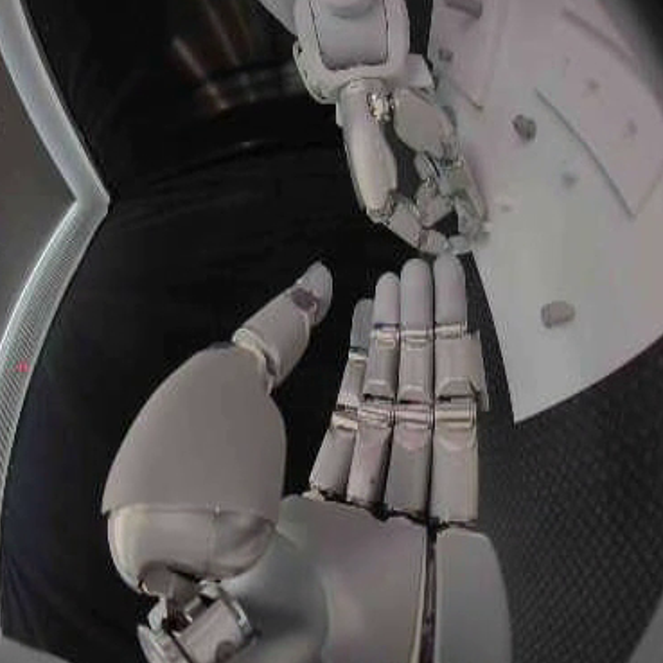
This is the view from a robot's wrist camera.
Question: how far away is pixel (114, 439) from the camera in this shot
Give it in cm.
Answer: 61.3 centimetres

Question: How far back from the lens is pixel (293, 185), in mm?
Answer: 1175 millimetres

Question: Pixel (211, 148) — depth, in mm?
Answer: 1253 millimetres

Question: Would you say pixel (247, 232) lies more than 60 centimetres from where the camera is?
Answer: yes

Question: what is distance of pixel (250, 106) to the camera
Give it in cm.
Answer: 112.3 centimetres

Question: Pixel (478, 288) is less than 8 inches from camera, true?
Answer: no

